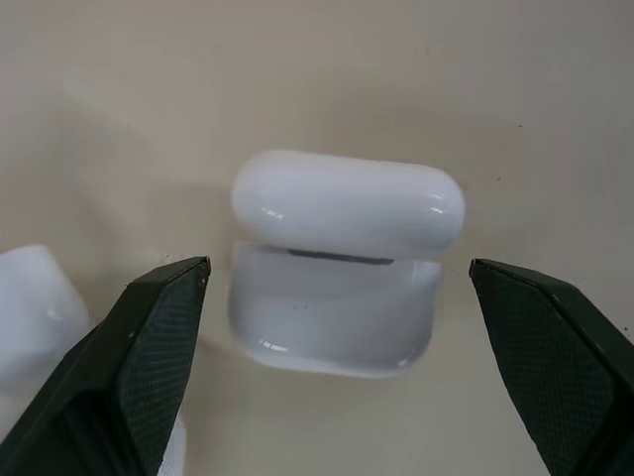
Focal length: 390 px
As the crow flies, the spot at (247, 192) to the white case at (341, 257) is 0.9 inches.
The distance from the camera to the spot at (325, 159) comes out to 3.2 inches.
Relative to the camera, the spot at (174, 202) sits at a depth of 4.6 inches.
